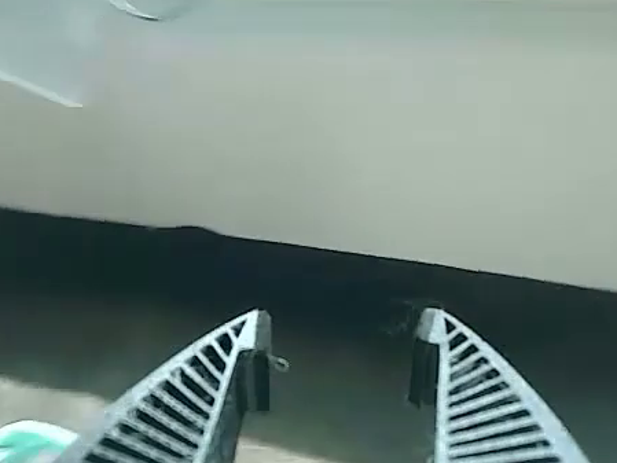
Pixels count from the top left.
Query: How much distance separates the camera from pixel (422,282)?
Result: Around 20.4 inches
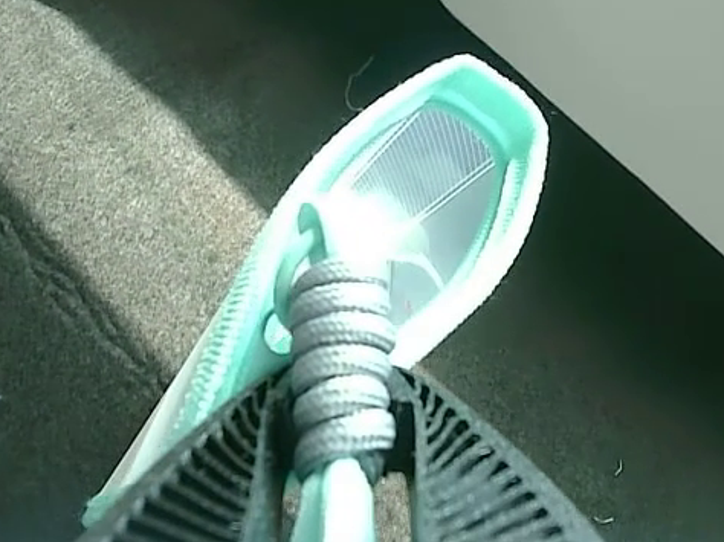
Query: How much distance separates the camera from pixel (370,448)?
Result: Around 4.4 inches
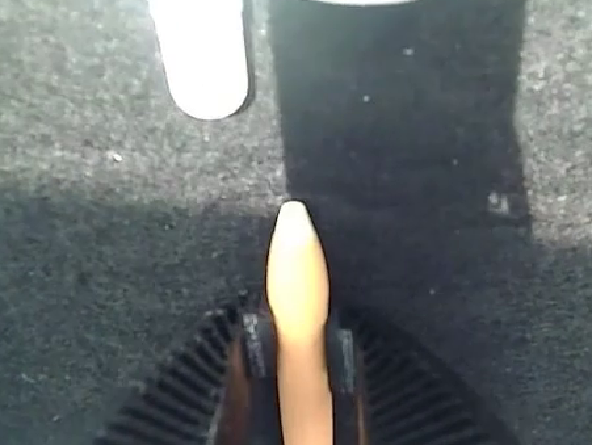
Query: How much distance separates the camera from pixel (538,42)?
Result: Around 3.7 inches
